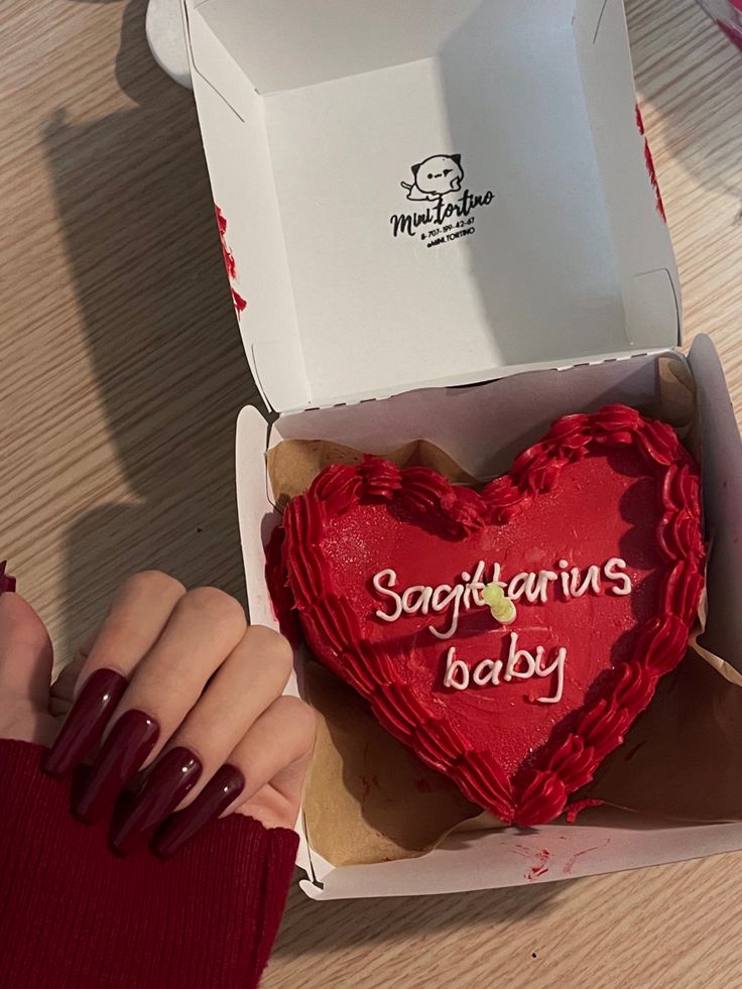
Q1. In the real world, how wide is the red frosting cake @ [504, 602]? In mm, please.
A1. 111

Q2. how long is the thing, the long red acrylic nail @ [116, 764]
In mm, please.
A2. 27

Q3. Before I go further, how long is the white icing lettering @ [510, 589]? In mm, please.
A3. 70

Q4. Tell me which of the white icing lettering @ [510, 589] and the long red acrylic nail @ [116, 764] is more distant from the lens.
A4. white icing lettering

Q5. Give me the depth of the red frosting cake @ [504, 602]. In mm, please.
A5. 379

